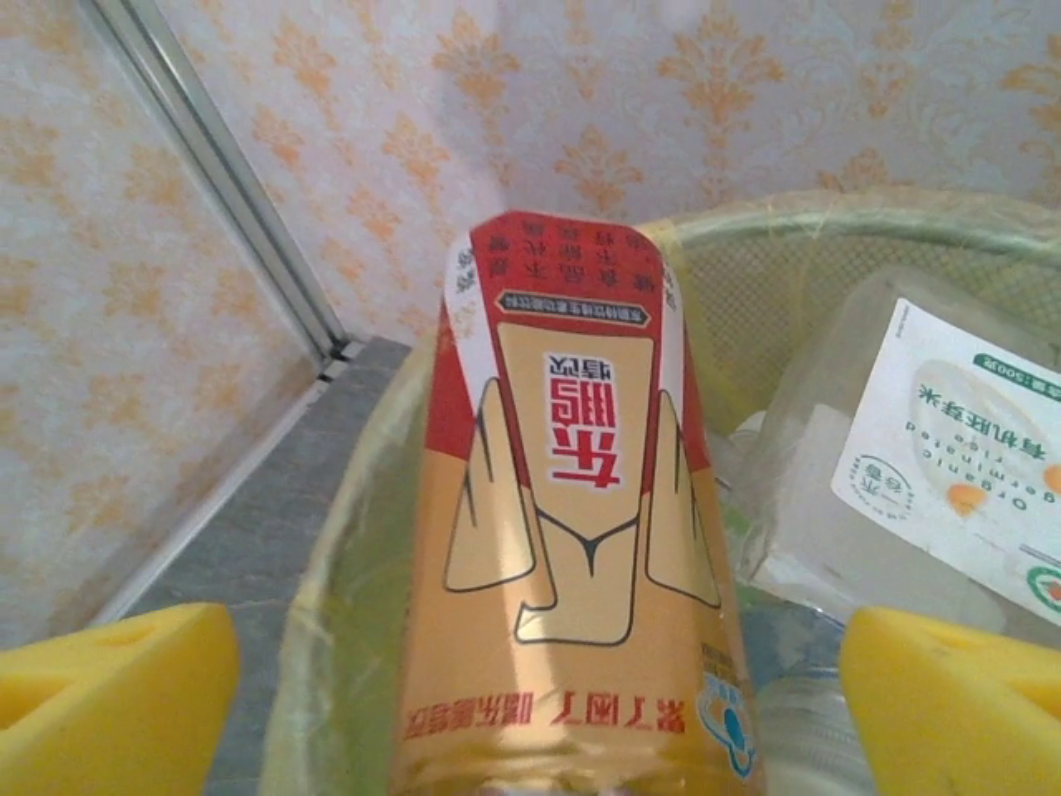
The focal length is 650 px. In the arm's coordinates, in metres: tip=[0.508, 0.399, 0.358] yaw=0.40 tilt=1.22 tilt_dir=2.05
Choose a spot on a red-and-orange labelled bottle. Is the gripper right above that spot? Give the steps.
Red-and-orange labelled bottle: at (566, 498)
Going straight down, the gripper lands at: (550, 657)
Gap right in the picture ≈ 0.003 m
Gap up in the picture ≈ 0.028 m
Picture right, in the arm's axes = (cos(yaw), sin(yaw)) = (cos(0.40), sin(0.40)) = (0.921, 0.389)
Picture up, in the arm's axes = (-sin(yaw), cos(yaw)) = (-0.389, 0.921)
Move = gap right * picture right + gap up * picture up = 0.003 * (0.921, 0.389) + 0.028 * (-0.389, 0.921) = (-0.008, 0.027) m
Goal = tip + move = (0.508, 0.399) + (-0.008, 0.027) = (0.500, 0.426) m
Distance to move = sqrt((-0.008)^2 + 0.027^2) = 0.028 m
Lined up (within 0.02 m)? 0.028 >= 0.02, so no
